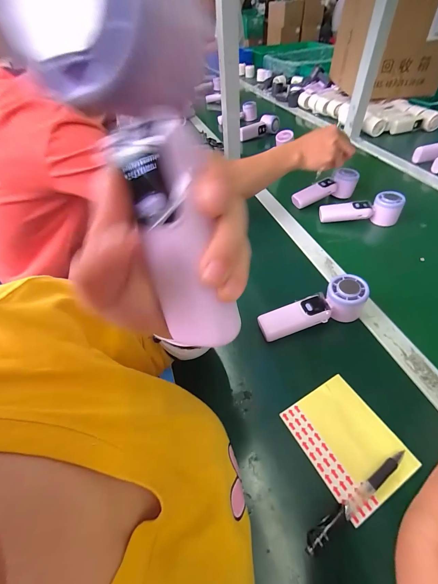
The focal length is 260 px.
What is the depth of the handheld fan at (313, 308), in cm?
38.8
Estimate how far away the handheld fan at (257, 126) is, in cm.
97.4
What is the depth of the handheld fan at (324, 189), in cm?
64.5
